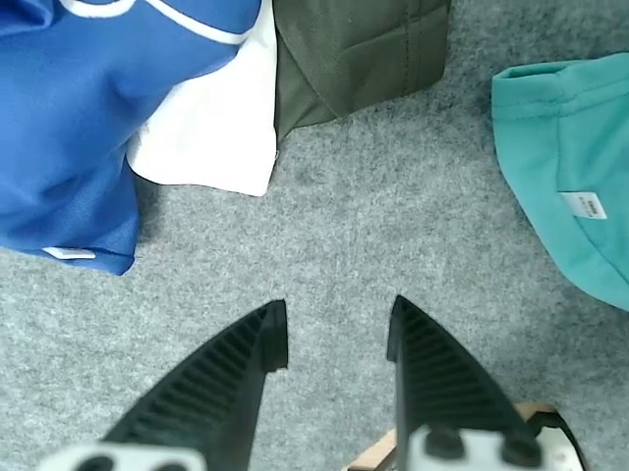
In the comparison between point (360, 253) and point (390, 81), the closer to the camera is point (390, 81).
The real-world distance between the olive shirt at pixel (360, 48) and the white shirt at pixel (211, 129) is approximately 6.4 cm.
Comparing point (378, 190) and the olive shirt at pixel (360, 48), the smaller distance from the camera belongs to the olive shirt at pixel (360, 48).
As far as I can tell, point (208, 199) is 19.0 cm from the camera.
The camera is separated from the white shirt at pixel (211, 129) by 17.0 cm.
The image puts point (435, 78) at a depth of 17.6 cm.
